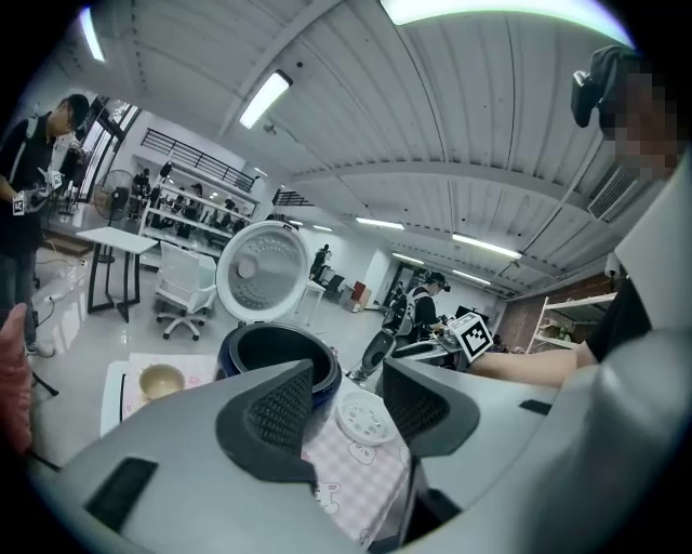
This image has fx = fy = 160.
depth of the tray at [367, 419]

Estimated at 0.461 metres.

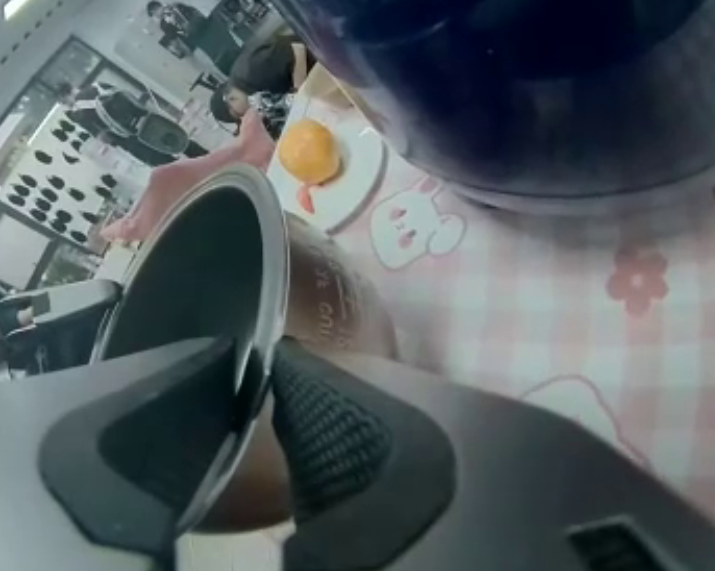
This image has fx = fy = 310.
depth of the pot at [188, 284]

Estimated at 0.197 metres.

